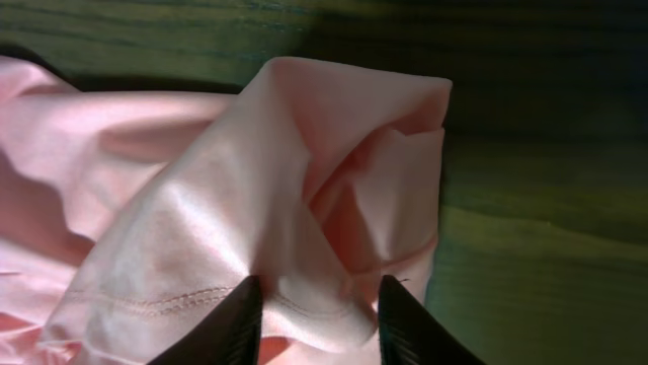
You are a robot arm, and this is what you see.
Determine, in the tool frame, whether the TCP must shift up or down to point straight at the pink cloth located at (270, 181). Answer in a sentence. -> In the gripper's frame, pointing straight at the pink cloth located at (270, 181) requires the gripper to move up.
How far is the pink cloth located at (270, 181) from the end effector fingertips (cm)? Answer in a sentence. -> Measured at the fingertips, my distance to the pink cloth located at (270, 181) is 3.8 cm.
